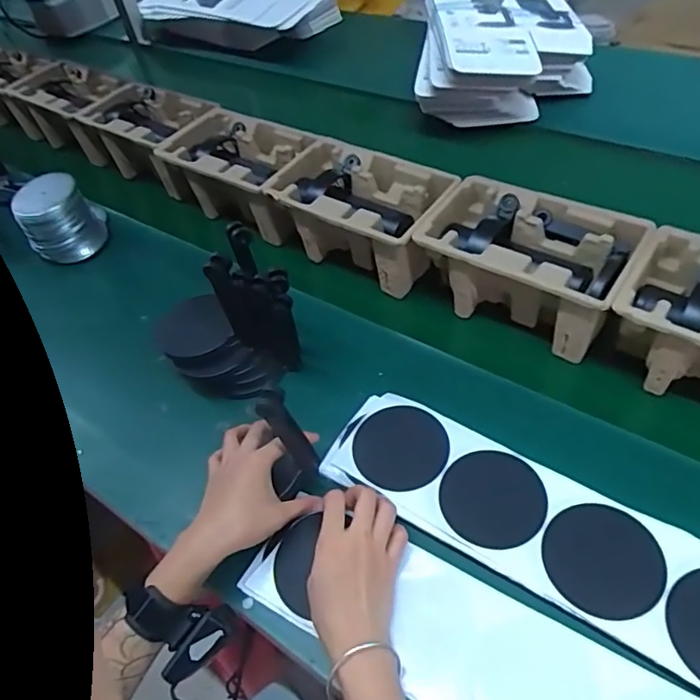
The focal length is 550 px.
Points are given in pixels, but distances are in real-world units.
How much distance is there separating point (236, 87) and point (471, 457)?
3.894 feet

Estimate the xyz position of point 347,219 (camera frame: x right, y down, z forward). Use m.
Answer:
(-0.003, -0.154, 0.661)

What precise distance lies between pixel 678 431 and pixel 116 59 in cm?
157.0

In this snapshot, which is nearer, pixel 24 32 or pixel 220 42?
pixel 220 42

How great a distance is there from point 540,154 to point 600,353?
18.30 inches

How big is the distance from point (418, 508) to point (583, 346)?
25.6cm

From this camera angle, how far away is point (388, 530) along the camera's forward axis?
47.7 cm

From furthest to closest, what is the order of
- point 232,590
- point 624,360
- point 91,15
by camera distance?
1. point 91,15
2. point 624,360
3. point 232,590

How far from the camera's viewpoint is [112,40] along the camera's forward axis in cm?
144.0

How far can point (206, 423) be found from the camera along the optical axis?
2.060 ft

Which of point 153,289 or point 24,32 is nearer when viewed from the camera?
point 153,289

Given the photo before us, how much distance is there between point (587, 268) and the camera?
604mm

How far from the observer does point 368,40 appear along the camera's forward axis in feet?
4.114

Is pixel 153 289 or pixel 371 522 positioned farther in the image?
pixel 153 289

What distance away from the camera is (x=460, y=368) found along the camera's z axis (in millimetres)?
611

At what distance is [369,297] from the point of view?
0.736m

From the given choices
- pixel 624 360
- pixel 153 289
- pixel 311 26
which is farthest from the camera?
pixel 311 26

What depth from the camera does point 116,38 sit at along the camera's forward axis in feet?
4.689

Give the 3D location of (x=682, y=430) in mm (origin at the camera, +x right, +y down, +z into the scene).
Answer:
(340, 83, 569)

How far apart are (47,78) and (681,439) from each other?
1.200 metres

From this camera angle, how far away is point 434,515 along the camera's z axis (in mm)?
506

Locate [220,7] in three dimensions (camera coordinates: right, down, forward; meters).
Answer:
(-0.296, -0.782, 1.280)

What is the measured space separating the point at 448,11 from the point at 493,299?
0.629 m
